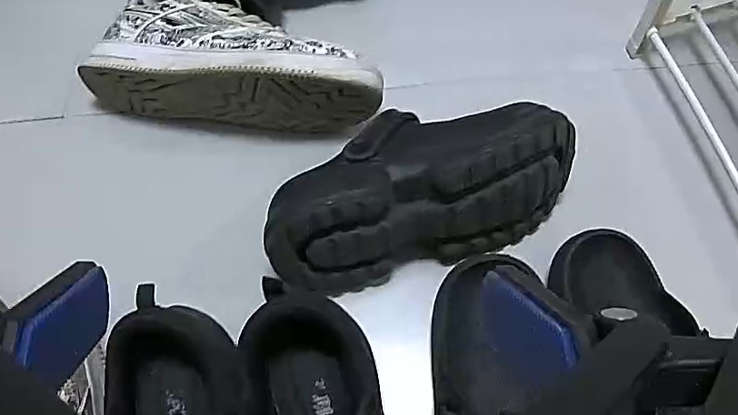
Q: Imagine showing someone this image flipped left-to-right; which object would they see farther left, the white sneaker or the black shoe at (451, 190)? Return JSON.
A: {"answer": "the black shoe"}
Q: Does nudging the white sneaker toward the left edge of the picture mean closing in on the black shoe sideways? Return JSON.
A: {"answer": "no"}
